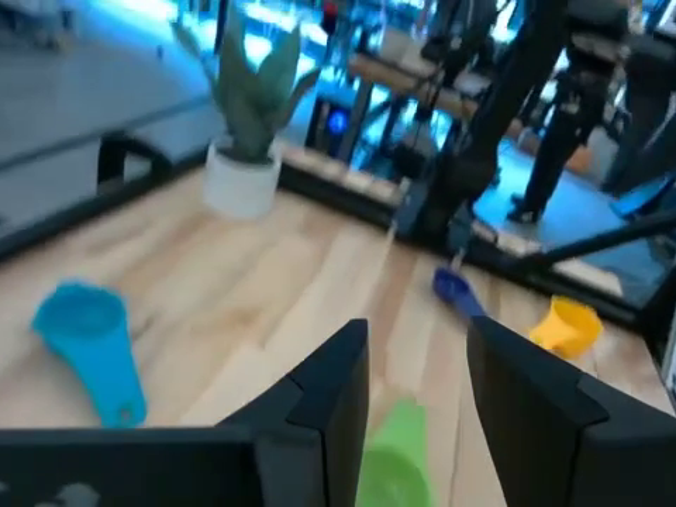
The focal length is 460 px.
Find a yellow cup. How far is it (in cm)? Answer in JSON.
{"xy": [566, 331], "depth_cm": 57.4}
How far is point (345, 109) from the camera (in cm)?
247.8
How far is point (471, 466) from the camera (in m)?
0.405
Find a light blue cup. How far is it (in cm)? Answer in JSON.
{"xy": [79, 324], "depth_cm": 36.9}
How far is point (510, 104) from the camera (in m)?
0.574
